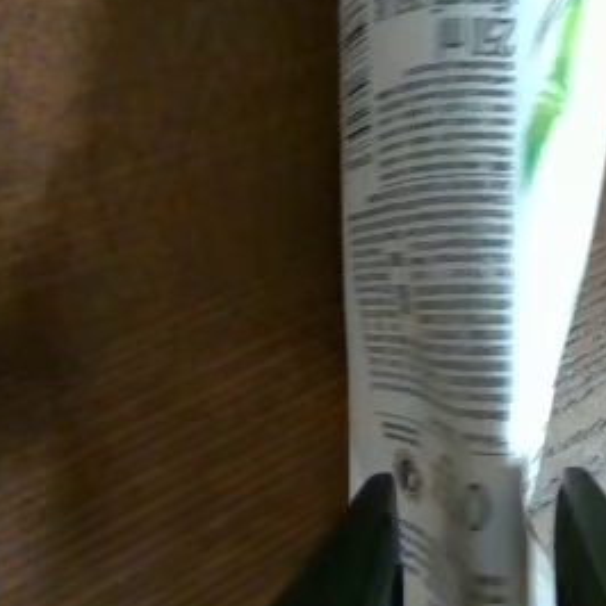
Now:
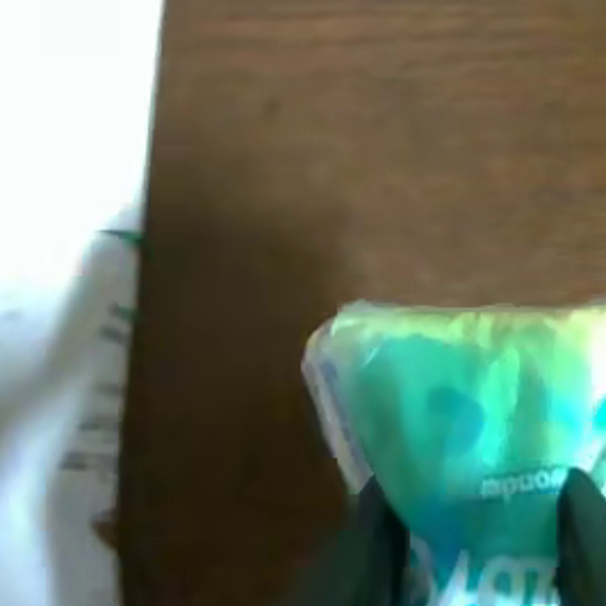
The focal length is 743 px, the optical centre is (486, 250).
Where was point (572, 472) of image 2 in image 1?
moved
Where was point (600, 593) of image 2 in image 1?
on the gripper
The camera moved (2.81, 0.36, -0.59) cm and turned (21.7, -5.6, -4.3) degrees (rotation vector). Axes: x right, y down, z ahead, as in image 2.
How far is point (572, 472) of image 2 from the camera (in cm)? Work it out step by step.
Same point in image 1: it moved, so can't triangulate
Depth ~ 8.8 cm
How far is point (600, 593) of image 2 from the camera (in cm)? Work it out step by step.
Same point in image 1: it moves with the camera, so can't triangulate
Depth ~ 6.5 cm
